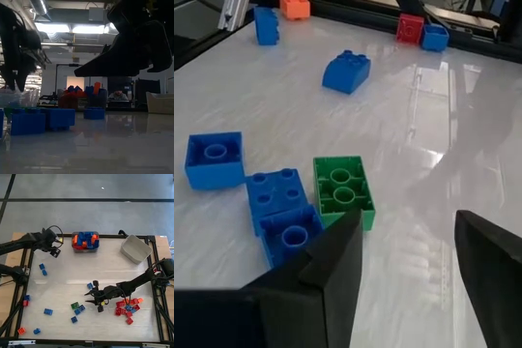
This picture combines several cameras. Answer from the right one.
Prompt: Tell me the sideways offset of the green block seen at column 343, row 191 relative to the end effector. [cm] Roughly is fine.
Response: 3 cm to the left

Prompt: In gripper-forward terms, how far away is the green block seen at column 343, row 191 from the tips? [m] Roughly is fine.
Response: 0.08 m

